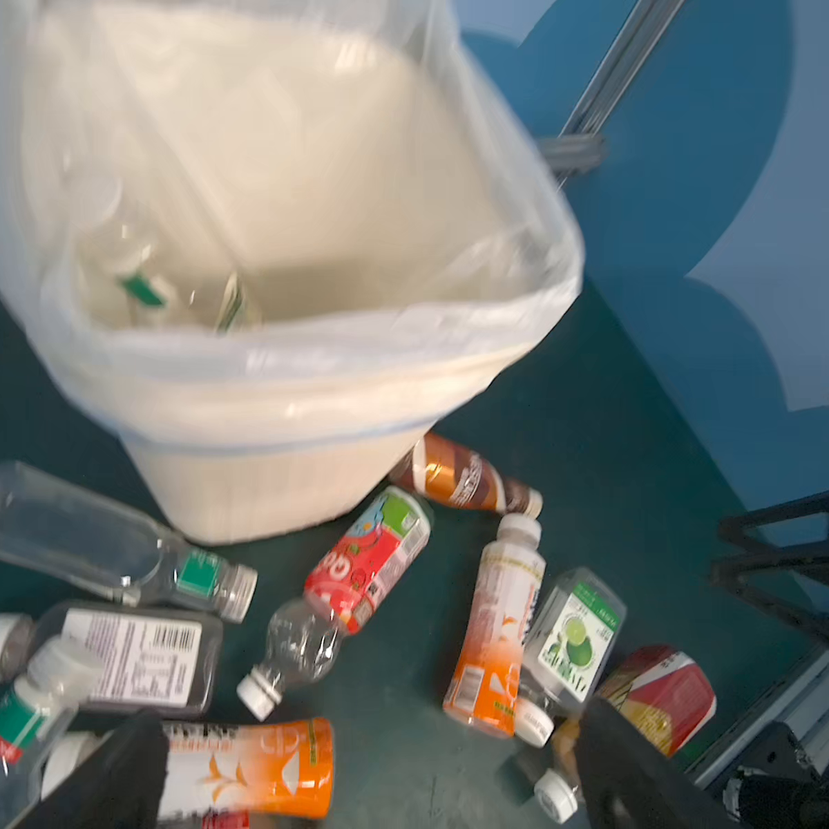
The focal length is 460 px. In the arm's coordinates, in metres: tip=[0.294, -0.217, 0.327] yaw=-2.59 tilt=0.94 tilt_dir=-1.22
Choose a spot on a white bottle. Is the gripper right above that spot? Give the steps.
White bottle: at (137, 289)
Going straight down, the gripper lands at: (260, 705)
Gap right in the picture ≈ -0.105 m
Gap up in the picture ≈ 0.215 m
Picture right, in the arm's axes = (cos(yaw), sin(yaw)) = (cos(-2.59), sin(-2.59)) = (-0.852, -0.524)
Picture up, in the arm's axes = (-sin(yaw), cos(yaw)) = (0.524, -0.852)
Move = gap right * picture right + gap up * picture up = -0.105 * (-0.852, -0.524) + 0.215 * (0.524, -0.852) = (0.202, -0.128) m
New position = tip + move = (0.294, -0.217) + (0.202, -0.128) = (0.496, -0.345) m
Distance to move = sqrt(0.202^2 + (-0.128)^2) = 0.239 m
Lined up (within 0.02 m)? 0.239 >= 0.02, so no
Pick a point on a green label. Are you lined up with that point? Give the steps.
Green label: at (197, 577)
Going straight down, the gripper lands at: (260, 705)
Gap right in the picture ≈ -0.056 m
Gap up in the picture ≈ 0.084 m
Picture right, in the arm's axes = (cos(yaw), sin(yaw)) = (cos(-2.59), sin(-2.59)) = (-0.852, -0.524)
Picture up, in the arm's axes = (-sin(yaw), cos(yaw)) = (0.524, -0.852)
Move = gap right * picture right + gap up * picture up = -0.056 * (-0.852, -0.524) + 0.084 * (0.524, -0.852) = (0.092, -0.042) m
New position = tip + move = (0.294, -0.217) + (0.092, -0.042) = (0.386, -0.259) m
Distance to move = sqrt(0.092^2 + (-0.042)^2) = 0.101 m
Lined up (within 0.02 m)? 0.101 >= 0.02, so no
